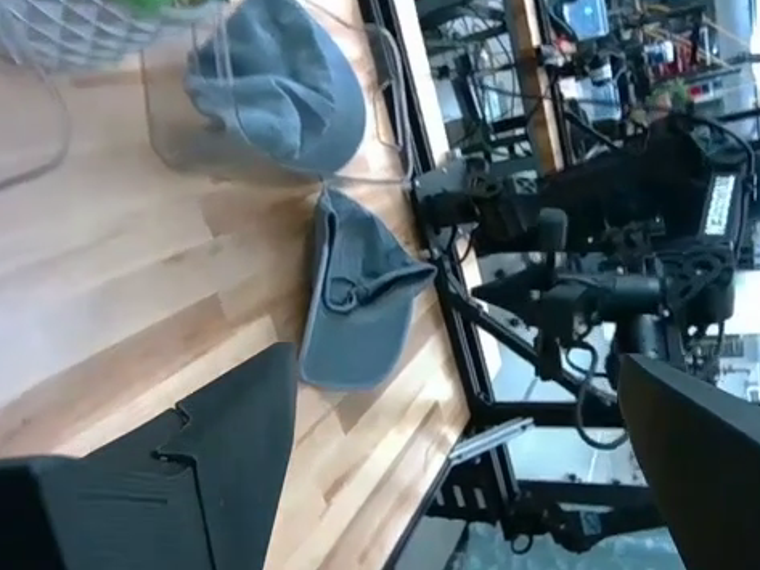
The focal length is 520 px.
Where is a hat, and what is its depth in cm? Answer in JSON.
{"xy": [370, 278], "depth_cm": 65.3}
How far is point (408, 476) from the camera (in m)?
0.742
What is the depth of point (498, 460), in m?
0.952
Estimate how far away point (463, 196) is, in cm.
78.8
